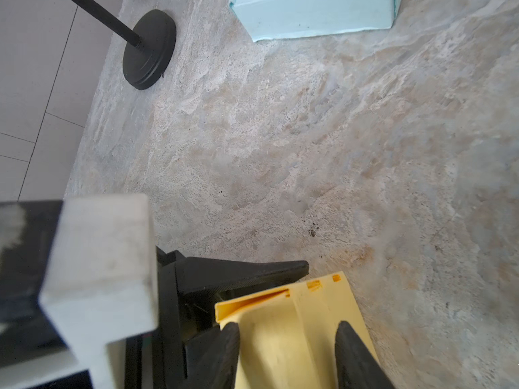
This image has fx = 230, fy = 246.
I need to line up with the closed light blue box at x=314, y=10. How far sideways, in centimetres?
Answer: 3.0 right
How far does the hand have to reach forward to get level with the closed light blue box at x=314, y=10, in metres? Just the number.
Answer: 0.184
